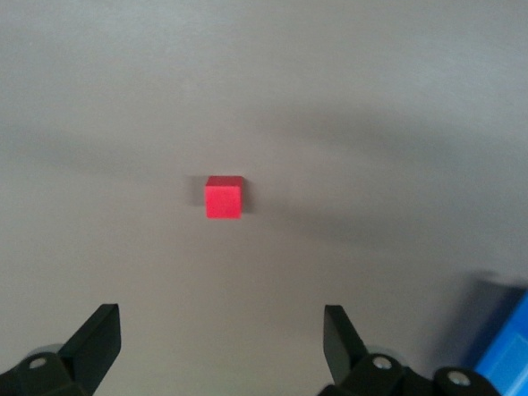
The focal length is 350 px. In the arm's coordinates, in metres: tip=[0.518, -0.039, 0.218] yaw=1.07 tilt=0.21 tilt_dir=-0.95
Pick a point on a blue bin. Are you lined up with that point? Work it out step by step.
Blue bin: at (506, 353)
Spot straight below the gripper: (252, 199)
Gap right in the image ≈ 0.271 m
Gap up in the image ≈ -0.163 m
Image right, in the arm's axes = (cos(yaw), sin(yaw)) = (cos(1.07), sin(1.07)) = (0.480, 0.877)
Image up, in the arm's axes = (-sin(yaw), cos(yaw)) = (-0.877, 0.480)
Move = gap right × image right + gap up × image up = 0.271 × (0.480, 0.877) + (-0.163) × (-0.877, 0.480) = (0.273, 0.159) m
Goal = tip + move = (0.518, -0.039) + (0.273, 0.159) = (0.791, 0.120) m
Distance to move = √(0.273² + 0.159²) = 0.316 m
Lined up (within 0.02 m)? 0.316 ≥ 0.02, so no
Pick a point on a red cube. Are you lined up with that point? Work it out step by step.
Red cube: at (224, 198)
Spot straight below the gripper: (252, 199)
Gap right in the image ≈ -0.025 m
Gap up in the image ≈ 0.011 m
Image right, in the arm's axes = (cos(yaw), sin(yaw)) = (cos(1.07), sin(1.07)) = (0.480, 0.877)
Image up, in the arm's axes = (-sin(yaw), cos(yaw)) = (-0.877, 0.480)
Move = gap right × image right + gap up × image up = -0.025 × (0.480, 0.877) + 0.011 × (-0.877, 0.480) = (-0.022, -0.017) m
Goal = tip + move = (0.518, -0.039) + (-0.022, -0.017) = (0.496, -0.056) m
Distance to move = √((-0.022)² + (-0.017)²) = 0.028 m
Lined up (within 0.02 m)? 0.028 ≥ 0.02, so no
